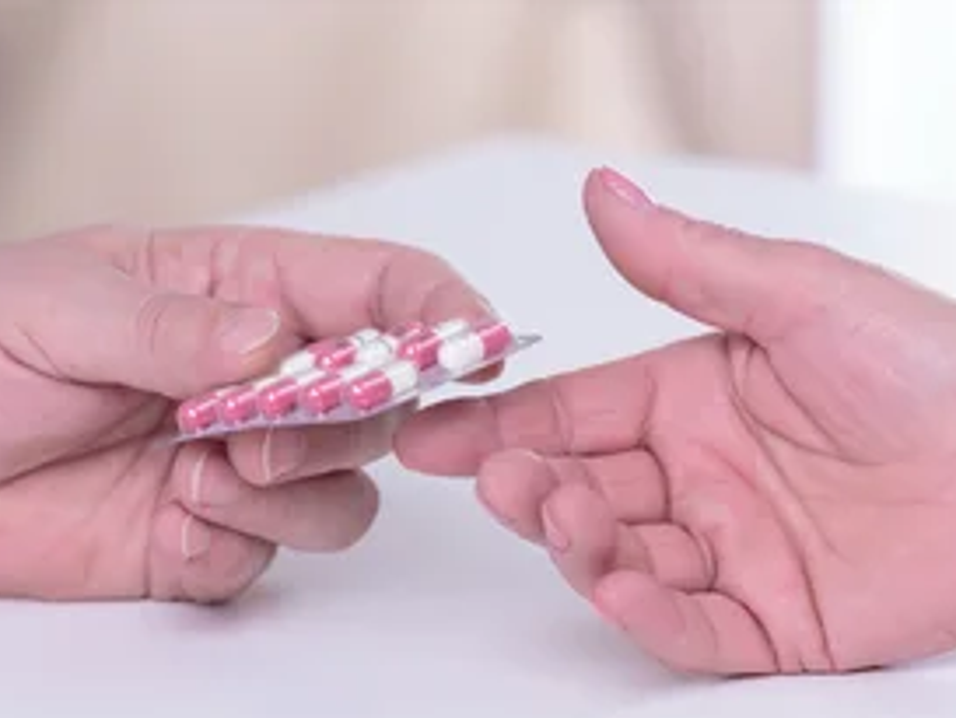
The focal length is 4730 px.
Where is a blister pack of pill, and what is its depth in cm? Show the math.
Pixel: (351, 380)
Endpoints: (176, 425), (537, 337)
Span in pixels = √((537 - 176)² + (425 - 337)²) = 372 px
Physical span ≈ 8.6 cm
Distance = focal length × physical span / span in pixels = 4730 × 8.6 / 372 = 109.3 cm
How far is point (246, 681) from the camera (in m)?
1.10
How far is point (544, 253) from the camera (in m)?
1.40
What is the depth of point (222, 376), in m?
1.11
